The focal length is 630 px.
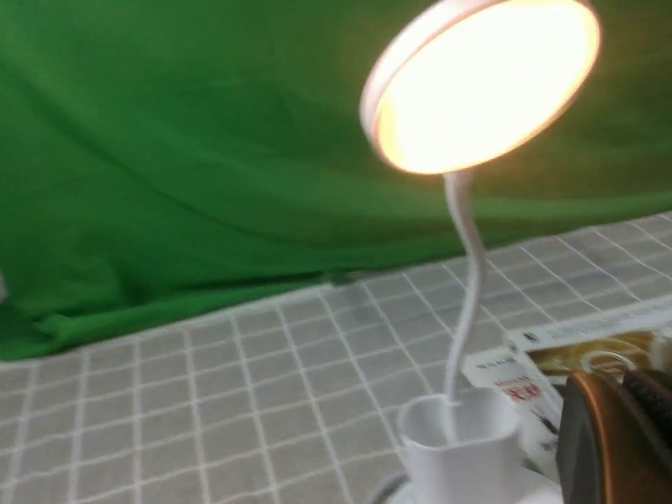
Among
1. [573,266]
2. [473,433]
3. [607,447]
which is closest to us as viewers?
[607,447]

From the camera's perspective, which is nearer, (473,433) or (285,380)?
(473,433)

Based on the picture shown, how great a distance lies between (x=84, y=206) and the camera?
0.64m

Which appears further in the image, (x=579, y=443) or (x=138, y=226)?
(x=138, y=226)

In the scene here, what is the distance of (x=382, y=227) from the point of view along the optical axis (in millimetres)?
678

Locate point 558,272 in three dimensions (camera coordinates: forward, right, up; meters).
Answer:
(0.645, 0.231, -0.021)

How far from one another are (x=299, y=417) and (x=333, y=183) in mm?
251

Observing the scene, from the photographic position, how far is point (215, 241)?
0.67 metres

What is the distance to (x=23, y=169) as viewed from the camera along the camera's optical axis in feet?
2.02

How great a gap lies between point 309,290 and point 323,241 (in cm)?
5.5

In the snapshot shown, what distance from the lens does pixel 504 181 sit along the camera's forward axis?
2.295ft

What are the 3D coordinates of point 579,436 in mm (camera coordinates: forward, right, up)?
(104, 41, -31)

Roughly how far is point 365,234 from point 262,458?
0.910ft

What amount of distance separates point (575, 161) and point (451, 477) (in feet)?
1.50

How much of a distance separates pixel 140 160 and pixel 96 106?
6.0cm

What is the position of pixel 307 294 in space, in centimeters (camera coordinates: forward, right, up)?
(67.7, -3.0, -4.5)

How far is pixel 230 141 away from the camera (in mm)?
627

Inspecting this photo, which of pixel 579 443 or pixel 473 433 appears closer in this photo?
pixel 579 443

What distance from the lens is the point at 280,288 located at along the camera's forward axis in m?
0.69

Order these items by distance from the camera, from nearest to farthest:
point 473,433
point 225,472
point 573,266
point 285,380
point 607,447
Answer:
point 607,447
point 473,433
point 225,472
point 285,380
point 573,266

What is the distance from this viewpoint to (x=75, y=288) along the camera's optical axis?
0.67 meters

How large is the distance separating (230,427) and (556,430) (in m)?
0.25

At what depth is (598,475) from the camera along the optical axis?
0.289ft
